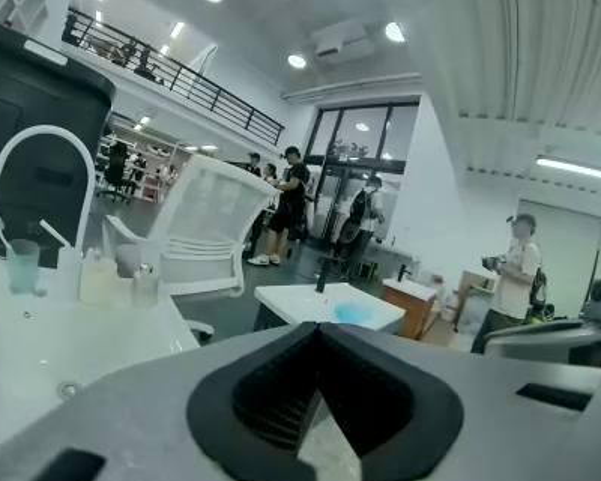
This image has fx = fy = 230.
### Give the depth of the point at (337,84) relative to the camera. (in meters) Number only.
4.91

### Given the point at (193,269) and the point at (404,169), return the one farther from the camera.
point at (404,169)

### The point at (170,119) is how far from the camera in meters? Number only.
4.42

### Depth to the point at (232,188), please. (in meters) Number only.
0.78

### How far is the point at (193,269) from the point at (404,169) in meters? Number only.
4.72

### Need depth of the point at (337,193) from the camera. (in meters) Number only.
5.55

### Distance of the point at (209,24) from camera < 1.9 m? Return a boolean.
False

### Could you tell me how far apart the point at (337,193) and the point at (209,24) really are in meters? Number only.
5.23

